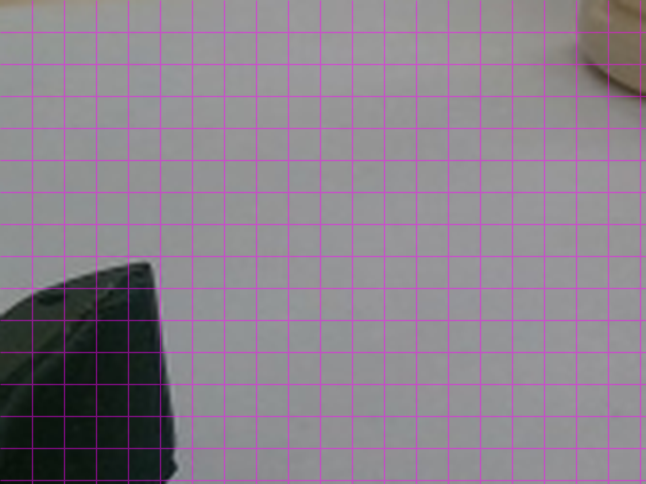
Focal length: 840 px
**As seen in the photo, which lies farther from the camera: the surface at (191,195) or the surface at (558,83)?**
The surface at (558,83)

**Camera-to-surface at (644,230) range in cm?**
26.1 cm

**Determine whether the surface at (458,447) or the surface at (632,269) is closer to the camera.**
The surface at (458,447)

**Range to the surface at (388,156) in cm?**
29.8 cm

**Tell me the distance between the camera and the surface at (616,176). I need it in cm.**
29.1 cm

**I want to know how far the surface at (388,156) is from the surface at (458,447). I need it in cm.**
13.5 cm

